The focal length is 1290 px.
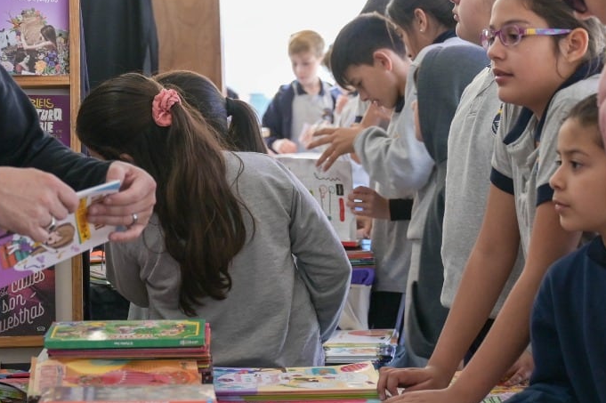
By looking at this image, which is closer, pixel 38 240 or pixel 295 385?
pixel 38 240

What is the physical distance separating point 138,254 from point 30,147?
440 millimetres

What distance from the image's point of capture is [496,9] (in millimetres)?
2166

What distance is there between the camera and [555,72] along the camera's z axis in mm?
2156

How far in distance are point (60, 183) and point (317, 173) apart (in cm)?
238

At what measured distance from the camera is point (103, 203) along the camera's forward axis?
2.01 m

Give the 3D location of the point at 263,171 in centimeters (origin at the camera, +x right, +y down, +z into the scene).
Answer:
(-8, -6, 256)

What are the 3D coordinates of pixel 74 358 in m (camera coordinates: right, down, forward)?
(-0.36, 0.25, 2.05)

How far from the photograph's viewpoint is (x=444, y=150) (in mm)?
3112

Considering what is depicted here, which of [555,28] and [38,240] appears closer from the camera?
[38,240]

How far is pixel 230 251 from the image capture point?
250 cm

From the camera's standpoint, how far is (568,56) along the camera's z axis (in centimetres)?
216

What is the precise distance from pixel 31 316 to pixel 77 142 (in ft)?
1.75

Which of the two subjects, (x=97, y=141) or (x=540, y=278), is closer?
(x=540, y=278)

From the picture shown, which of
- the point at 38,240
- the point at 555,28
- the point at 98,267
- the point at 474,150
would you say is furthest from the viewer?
the point at 98,267

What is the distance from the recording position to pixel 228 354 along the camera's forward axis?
2.56 metres

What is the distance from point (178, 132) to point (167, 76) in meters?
0.41

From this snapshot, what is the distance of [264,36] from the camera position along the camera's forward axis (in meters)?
8.22

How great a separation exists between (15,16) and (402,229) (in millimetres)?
1310

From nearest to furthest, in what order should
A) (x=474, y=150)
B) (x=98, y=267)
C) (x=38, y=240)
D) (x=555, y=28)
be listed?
(x=38, y=240)
(x=555, y=28)
(x=474, y=150)
(x=98, y=267)

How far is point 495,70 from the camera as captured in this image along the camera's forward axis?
85.3 inches

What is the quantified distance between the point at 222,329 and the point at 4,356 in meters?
1.48

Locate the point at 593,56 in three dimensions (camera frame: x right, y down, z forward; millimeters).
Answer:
(494, -246, 2192)
